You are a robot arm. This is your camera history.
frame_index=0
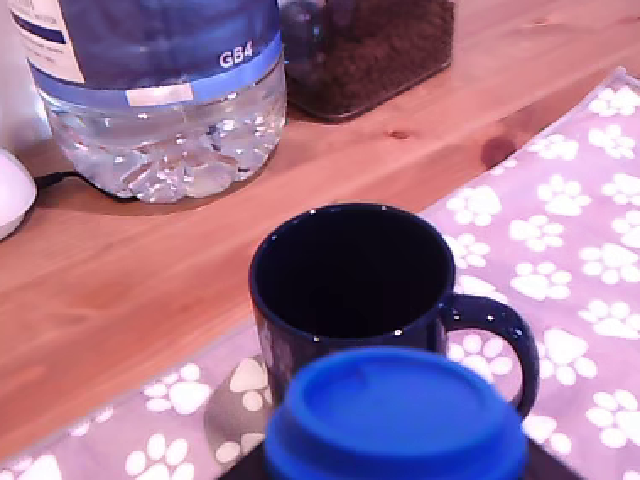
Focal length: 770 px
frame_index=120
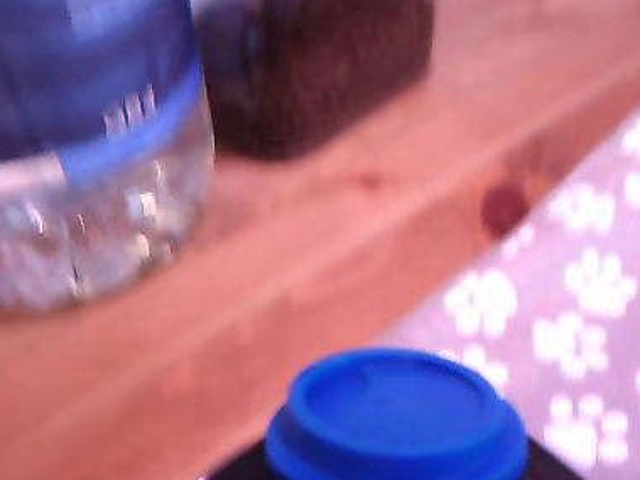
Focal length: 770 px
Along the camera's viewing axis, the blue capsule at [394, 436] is 9 cm out.
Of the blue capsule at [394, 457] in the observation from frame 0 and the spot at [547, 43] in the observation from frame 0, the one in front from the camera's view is the blue capsule at [394, 457] in the observation from frame 0.
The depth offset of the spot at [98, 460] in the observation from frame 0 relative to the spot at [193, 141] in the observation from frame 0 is -12 cm.
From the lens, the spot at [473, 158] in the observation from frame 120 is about 41 cm away.
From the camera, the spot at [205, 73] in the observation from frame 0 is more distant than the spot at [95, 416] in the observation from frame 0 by 7 cm.
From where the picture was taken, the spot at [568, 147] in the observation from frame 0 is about 49 cm away.
